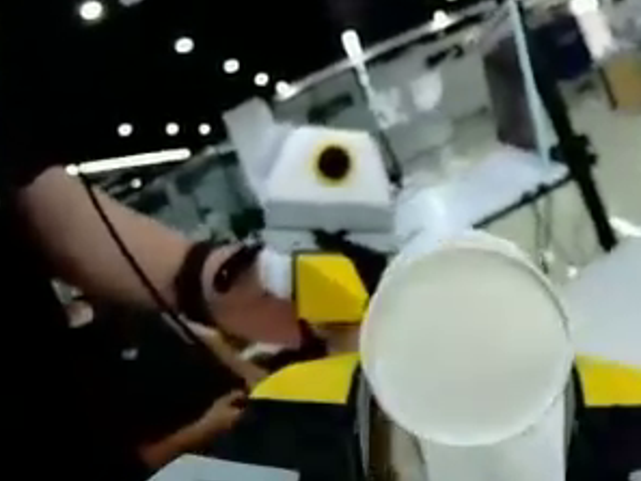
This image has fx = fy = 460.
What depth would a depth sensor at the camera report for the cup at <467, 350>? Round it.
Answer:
about 0.1 metres
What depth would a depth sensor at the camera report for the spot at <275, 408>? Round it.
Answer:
about 0.1 metres
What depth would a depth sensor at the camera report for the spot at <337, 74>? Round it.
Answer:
about 5.9 metres
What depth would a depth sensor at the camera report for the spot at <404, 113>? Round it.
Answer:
about 5.8 metres
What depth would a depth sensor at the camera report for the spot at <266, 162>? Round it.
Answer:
about 0.3 metres
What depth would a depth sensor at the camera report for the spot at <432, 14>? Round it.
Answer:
about 5.4 metres
